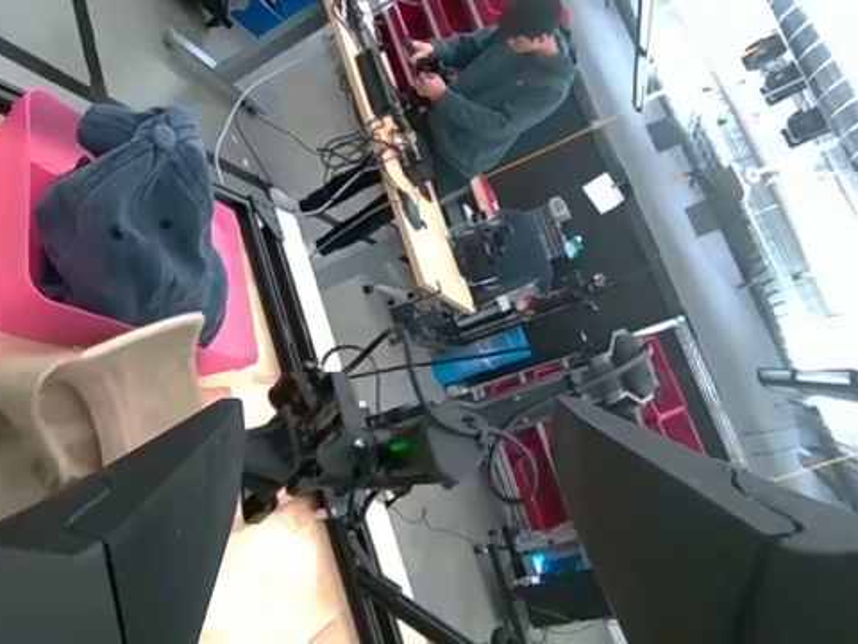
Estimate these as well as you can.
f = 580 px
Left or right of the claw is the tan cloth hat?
left
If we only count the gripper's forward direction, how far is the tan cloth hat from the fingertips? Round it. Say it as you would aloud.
twenty-one centimetres
